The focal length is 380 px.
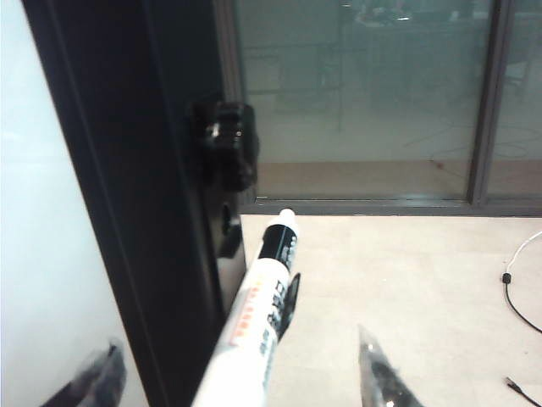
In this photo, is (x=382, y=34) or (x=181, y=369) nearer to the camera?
(x=181, y=369)

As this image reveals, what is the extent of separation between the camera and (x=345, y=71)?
1.586m

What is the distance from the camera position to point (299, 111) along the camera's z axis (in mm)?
1683

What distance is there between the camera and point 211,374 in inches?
3.43

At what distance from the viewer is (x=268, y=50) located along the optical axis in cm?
158.4

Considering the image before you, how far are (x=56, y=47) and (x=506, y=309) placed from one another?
1448mm

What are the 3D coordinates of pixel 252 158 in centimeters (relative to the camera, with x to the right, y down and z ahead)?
(-0.6, -1.1, 9.6)

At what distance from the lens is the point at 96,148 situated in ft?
0.268

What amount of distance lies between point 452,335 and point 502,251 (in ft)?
1.833

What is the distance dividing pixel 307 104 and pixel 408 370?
1.095 metres

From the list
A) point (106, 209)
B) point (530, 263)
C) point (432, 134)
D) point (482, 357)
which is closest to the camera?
point (106, 209)

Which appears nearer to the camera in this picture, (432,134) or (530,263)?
(530,263)

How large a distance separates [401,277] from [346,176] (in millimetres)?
563

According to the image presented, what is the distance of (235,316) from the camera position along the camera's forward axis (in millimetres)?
101

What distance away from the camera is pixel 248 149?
93mm

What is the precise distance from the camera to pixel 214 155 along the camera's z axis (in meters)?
0.086

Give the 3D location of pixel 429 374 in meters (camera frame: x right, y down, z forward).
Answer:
(0.412, 0.460, 1.037)
